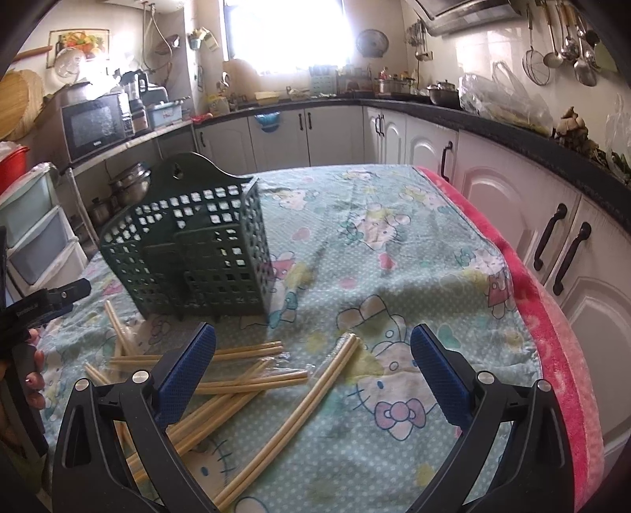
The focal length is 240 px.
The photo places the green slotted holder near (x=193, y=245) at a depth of 18.3 centimeters.
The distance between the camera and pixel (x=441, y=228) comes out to 33.2 centimeters.
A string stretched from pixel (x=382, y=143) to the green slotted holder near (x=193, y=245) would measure 130.2 centimeters.
